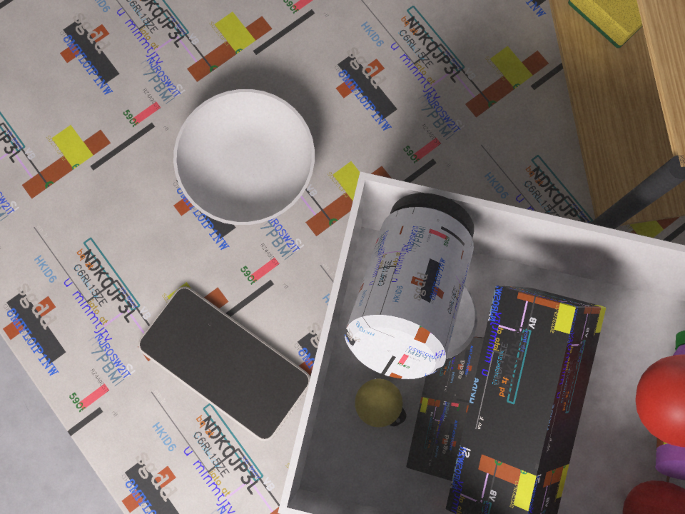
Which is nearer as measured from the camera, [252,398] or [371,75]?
[252,398]

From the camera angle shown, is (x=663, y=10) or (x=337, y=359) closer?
(x=663, y=10)

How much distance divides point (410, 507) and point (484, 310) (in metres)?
0.193

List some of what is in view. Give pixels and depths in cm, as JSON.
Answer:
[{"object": "jar", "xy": [412, 288], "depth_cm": 59.9}, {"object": "bowl", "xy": [244, 157], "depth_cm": 84.1}]

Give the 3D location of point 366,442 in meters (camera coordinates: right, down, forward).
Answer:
(0.022, 0.169, 0.793)

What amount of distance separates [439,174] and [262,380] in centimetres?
26.0

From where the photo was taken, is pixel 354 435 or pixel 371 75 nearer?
pixel 354 435

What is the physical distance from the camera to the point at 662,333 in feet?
2.657

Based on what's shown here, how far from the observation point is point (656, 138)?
0.838 meters

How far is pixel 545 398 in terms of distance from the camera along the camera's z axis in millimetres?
641

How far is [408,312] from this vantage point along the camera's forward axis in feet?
1.925

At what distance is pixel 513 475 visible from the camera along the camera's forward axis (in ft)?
2.141

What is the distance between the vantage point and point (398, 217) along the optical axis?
64.9cm

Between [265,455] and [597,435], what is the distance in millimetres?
304

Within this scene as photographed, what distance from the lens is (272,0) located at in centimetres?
87.5

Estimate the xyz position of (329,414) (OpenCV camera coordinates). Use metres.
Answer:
(-0.012, 0.145, 0.797)

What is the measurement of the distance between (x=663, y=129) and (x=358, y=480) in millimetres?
444

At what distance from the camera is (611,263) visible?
2.424 ft
